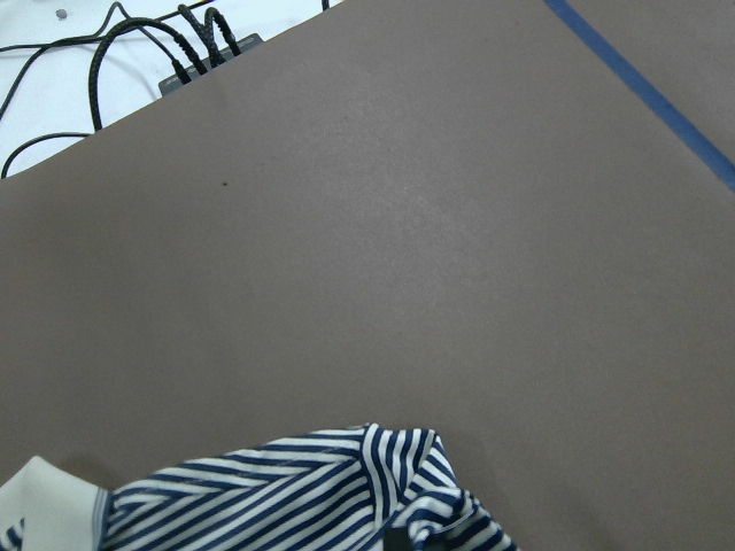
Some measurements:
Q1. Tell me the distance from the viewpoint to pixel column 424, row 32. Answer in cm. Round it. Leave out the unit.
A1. 31

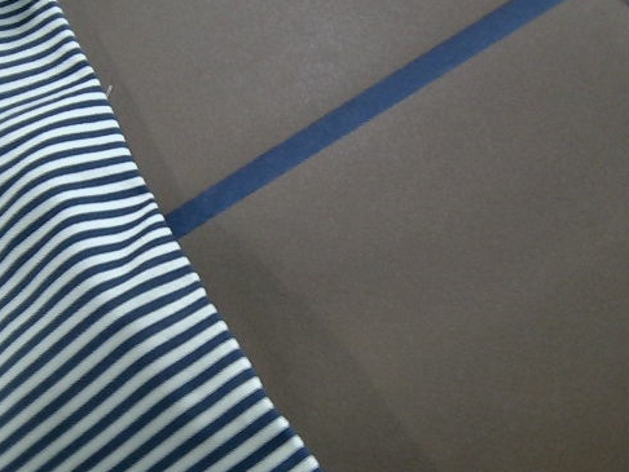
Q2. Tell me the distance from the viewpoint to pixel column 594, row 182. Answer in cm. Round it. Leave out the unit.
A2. 18

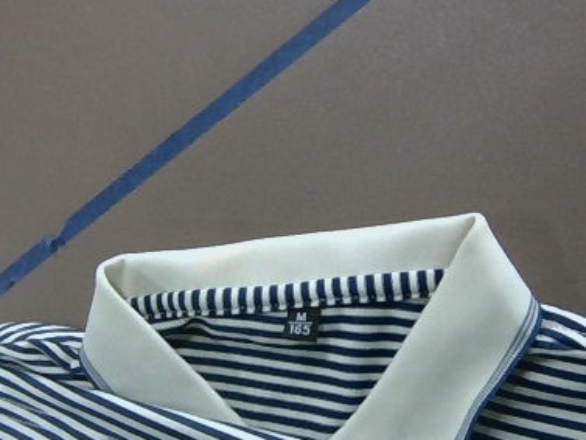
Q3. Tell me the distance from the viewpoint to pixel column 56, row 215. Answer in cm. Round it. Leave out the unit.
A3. 35

